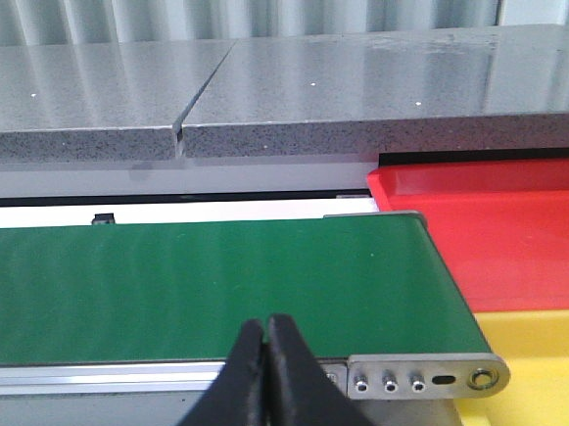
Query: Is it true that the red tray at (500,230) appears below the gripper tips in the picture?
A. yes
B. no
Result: B
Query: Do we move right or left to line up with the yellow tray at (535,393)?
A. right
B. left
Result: A
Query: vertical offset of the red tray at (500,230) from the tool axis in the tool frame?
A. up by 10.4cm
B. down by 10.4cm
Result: B
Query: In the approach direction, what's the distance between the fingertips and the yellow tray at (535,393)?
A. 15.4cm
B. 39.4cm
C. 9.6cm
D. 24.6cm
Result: A
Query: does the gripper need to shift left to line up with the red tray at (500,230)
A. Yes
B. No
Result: B
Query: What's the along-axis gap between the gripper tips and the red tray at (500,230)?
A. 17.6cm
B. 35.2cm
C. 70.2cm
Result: B
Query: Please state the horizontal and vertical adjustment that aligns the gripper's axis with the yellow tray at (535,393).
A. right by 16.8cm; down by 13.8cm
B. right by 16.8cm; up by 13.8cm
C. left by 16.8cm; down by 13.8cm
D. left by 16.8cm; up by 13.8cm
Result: A
